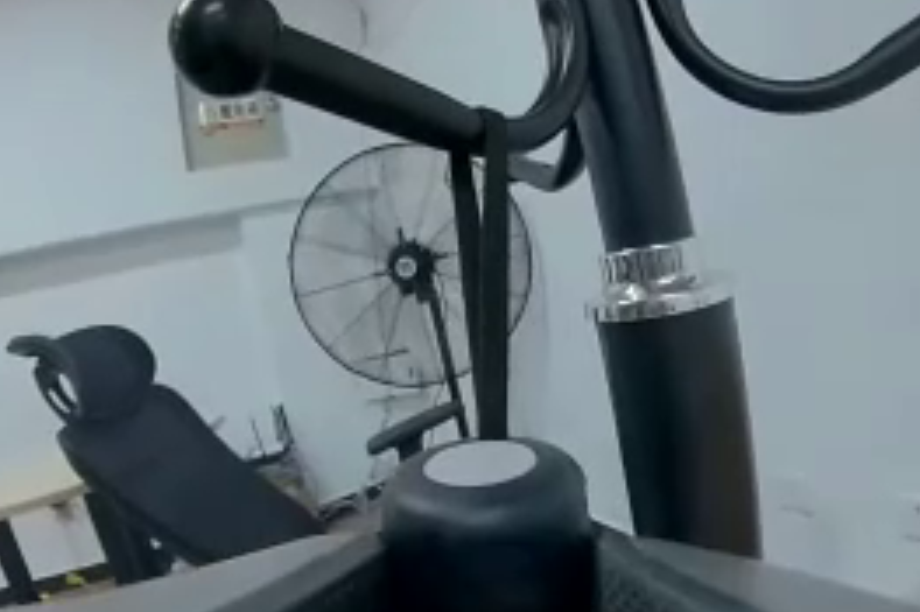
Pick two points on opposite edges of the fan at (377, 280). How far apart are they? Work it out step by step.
True size ≈ 81.2 cm
Endpoints: (366, 150), (386, 384)
Size in pixels = √((386 - 366)² + (384 - 150)²) = 235 px
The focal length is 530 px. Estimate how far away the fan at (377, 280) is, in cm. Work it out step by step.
Distance from the camera = focal length · true size / size in pixels = 530 · 81.2 / 235 = 183.1 cm
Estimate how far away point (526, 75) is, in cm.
160.0
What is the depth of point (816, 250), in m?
0.925
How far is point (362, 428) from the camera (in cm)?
250.8
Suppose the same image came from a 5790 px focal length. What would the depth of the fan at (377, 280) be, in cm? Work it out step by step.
Distance from the camera = focal length · true size / size in pixels = 5790 · 81.2 / 235 = 2000.6 cm
